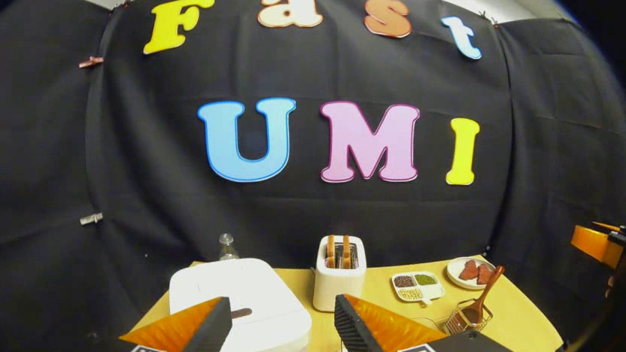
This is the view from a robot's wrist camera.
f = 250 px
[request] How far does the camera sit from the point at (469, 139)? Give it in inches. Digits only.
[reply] 29.8
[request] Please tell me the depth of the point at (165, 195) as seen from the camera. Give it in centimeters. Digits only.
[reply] 71.9
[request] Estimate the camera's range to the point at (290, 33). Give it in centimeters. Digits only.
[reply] 71.0
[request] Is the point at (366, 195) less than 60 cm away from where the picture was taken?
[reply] no
